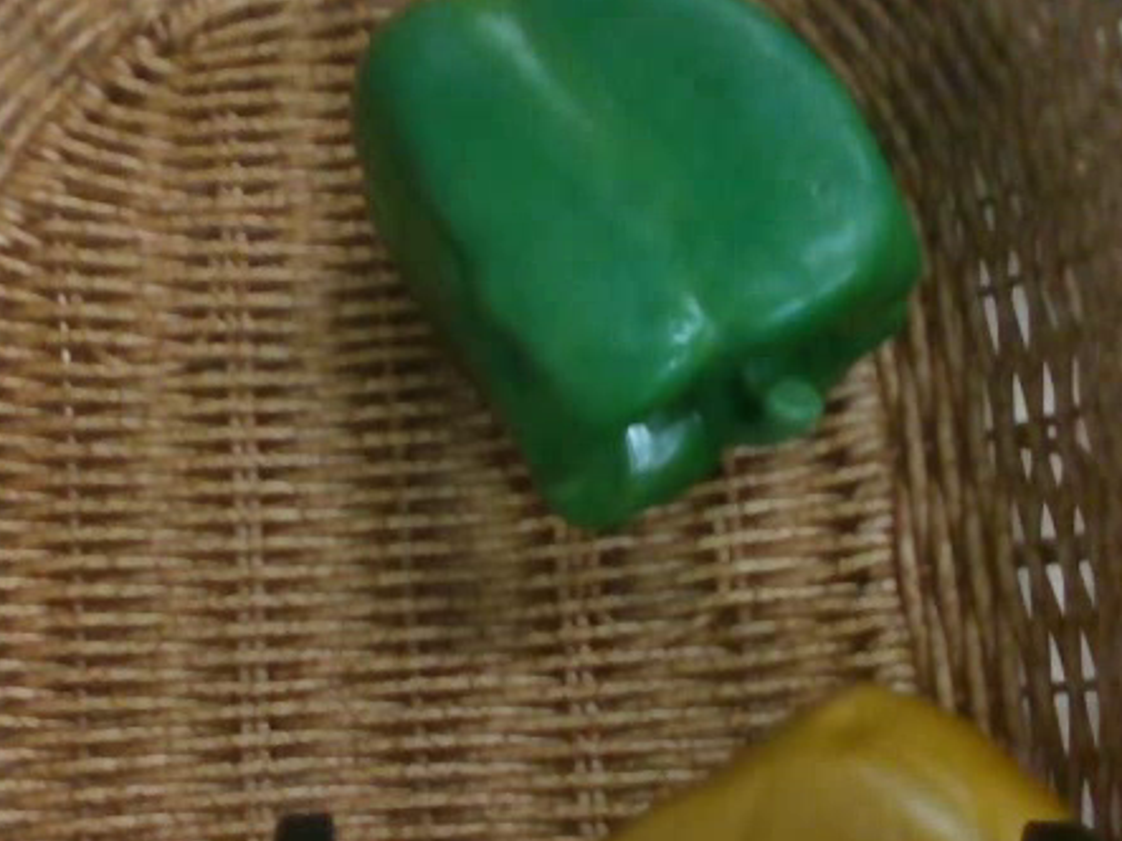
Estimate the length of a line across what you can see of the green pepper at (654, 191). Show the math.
True size ≈ 6.4 cm
Edge pixels: (431, 317), (844, 85)
Apparent size = √((844 − 431)² + (317 − 85)²) = 474 px
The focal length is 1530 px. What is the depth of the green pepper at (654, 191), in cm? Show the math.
Distance = focal length × true size / apparent size = 1530 × 6.4 / 474 = 20.7 cm
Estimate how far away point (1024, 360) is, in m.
0.233
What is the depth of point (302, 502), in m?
0.266
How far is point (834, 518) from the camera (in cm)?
24.5
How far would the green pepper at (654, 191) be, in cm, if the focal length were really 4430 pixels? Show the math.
Distance = focal length × true size / apparent size = 4430 × 6.4 / 474 = 59.8 cm
